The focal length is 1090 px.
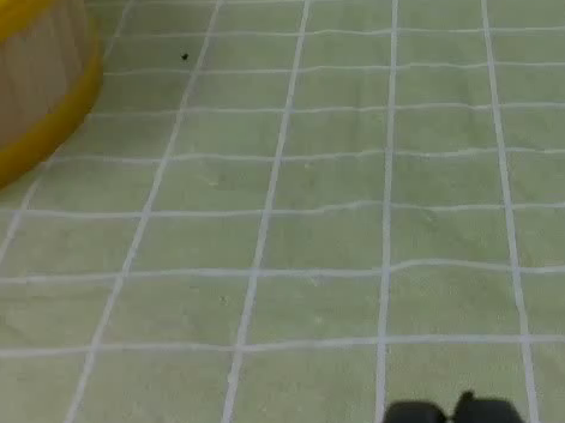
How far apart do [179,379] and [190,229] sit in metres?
0.083

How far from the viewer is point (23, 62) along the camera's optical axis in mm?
455

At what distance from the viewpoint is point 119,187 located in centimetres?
45.3

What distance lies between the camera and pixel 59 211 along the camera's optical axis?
442 mm

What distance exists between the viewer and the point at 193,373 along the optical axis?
0.358 metres

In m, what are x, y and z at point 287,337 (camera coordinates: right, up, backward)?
(0.002, -0.042, -0.368)

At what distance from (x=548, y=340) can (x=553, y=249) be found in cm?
5.0

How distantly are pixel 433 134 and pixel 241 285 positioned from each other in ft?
0.402

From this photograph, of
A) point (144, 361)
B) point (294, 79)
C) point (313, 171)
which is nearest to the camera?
point (144, 361)

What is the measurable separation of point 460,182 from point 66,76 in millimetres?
178

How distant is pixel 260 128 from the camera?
1.579 feet

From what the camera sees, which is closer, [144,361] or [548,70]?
[144,361]

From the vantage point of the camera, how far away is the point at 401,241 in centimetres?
40.4

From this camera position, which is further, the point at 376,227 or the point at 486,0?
the point at 486,0

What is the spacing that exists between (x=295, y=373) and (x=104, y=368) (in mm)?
62

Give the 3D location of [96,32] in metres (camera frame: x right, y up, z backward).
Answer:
(-0.094, 0.092, -0.574)

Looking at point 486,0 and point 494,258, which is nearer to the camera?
point 494,258

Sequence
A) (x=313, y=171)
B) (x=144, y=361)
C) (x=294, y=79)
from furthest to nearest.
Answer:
1. (x=294, y=79)
2. (x=313, y=171)
3. (x=144, y=361)

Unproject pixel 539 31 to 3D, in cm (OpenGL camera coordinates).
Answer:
(12.9, 9.1, -53.6)

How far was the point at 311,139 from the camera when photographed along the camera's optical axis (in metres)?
0.470

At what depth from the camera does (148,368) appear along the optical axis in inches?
14.24

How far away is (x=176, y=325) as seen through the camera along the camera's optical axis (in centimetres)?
37.7
